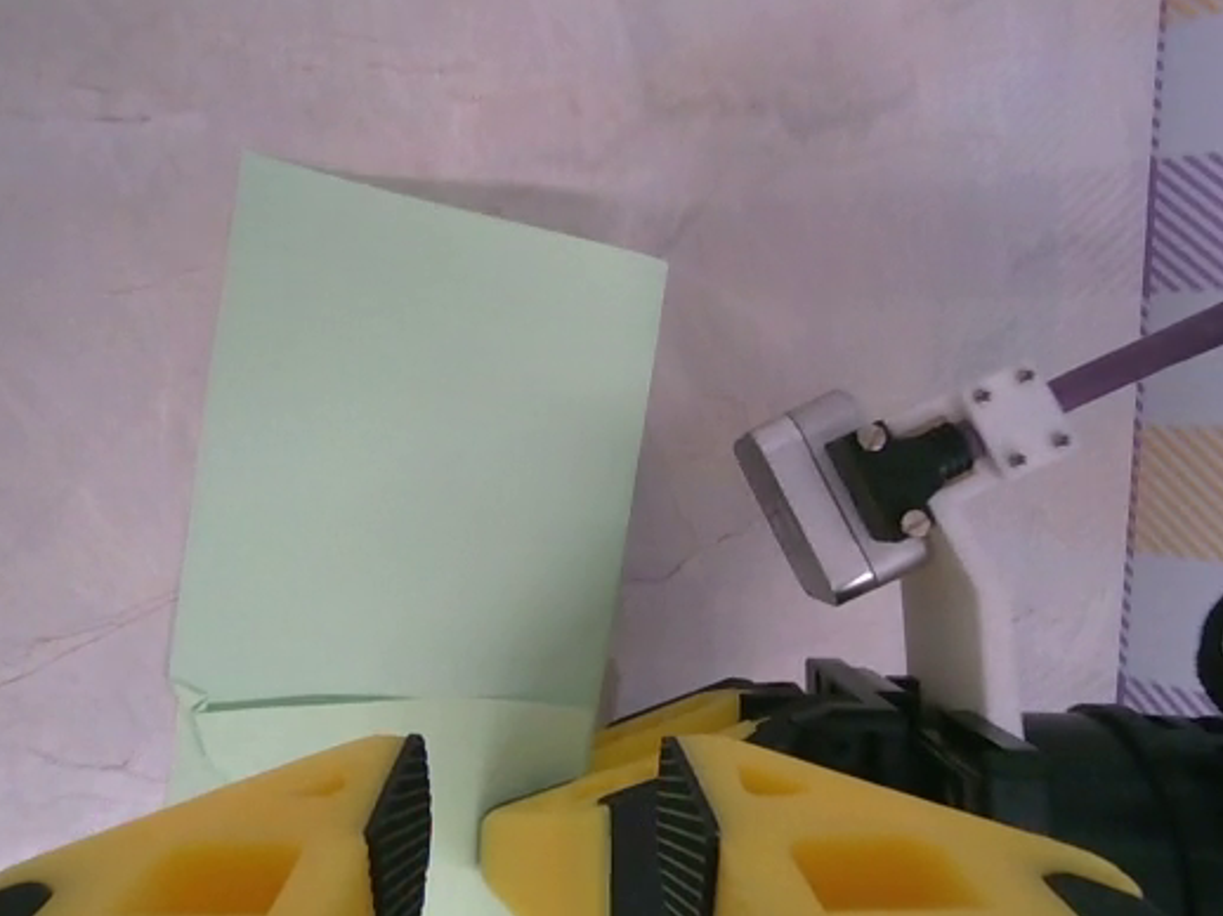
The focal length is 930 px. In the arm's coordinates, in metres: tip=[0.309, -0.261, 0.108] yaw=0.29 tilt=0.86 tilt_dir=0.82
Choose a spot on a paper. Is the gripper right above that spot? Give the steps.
Paper: pixel (430, 393)
Spot straight below the gripper: (153, 618)
Gap right in the image ≈ 0.059 m
Gap up in the image ≈ 0.038 m
Image right, in the arm's axes = (cos(yaw), sin(yaw)) = (cos(0.29), sin(0.29)) = (0.958, 0.286)
Image up, in the arm's axes = (-sin(yaw), cos(yaw)) = (-0.286, 0.958)
Move = gap right * image right + gap up * image up = 0.059 * (0.958, 0.286) + 0.038 * (-0.286, 0.958) = (0.046, 0.053) m
Target = tip + move = (0.309, -0.261) + (0.046, 0.053) = (0.355, -0.208) m
Distance to move = sqrt(0.046^2 + 0.053^2) = 0.070 m
Lined up (within 0.02 m)? 0.070 >= 0.02, so no
